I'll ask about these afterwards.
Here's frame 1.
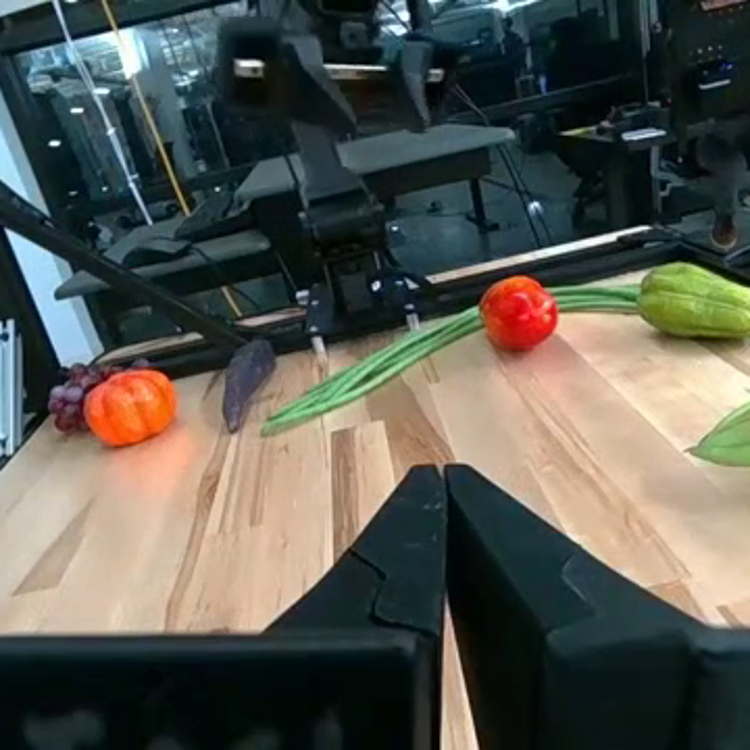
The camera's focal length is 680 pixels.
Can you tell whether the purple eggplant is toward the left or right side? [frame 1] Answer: left
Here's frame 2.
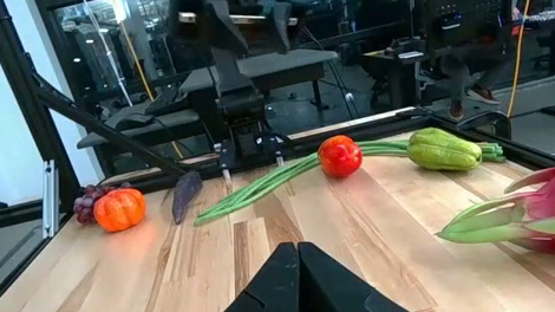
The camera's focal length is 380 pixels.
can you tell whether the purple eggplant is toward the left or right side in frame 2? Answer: left
